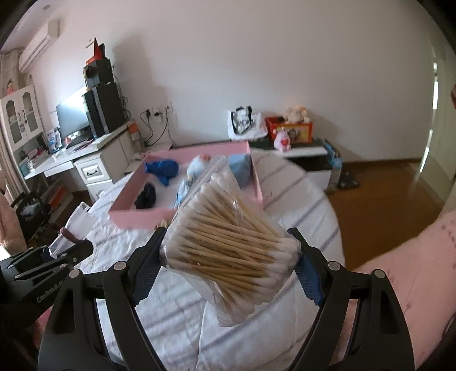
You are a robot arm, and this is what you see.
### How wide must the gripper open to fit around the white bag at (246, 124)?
0.29 m.

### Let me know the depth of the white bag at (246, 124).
1.29 m.

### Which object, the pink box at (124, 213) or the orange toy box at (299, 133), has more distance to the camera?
The orange toy box.

